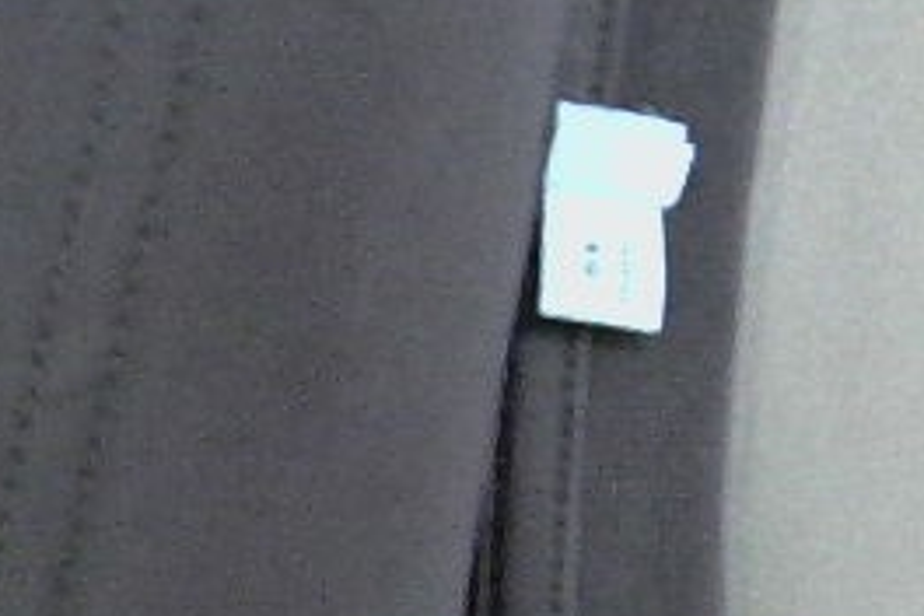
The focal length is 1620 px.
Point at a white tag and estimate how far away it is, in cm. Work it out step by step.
Location: (614, 218)
Edge pixels: (594, 325), (627, 114)
Apparent size = sqrt((627 - 594)**2 + (325 - 114)**2) = 214 px
Real size ~ 1.9 cm
Depth = focal length * real size / apparent size = 1620 * 1.9 / 214 = 14.4 cm
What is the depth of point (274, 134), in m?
0.137
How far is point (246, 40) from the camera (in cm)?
13.6
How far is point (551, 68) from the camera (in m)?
0.139
